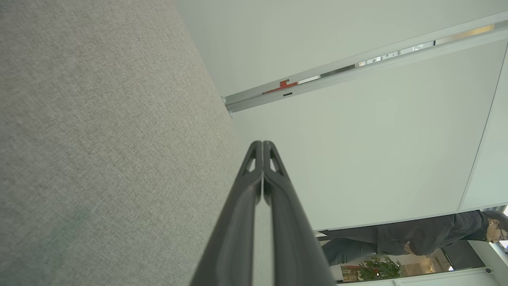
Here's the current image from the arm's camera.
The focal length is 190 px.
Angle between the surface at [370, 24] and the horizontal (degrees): 88
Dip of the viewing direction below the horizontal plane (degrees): 18
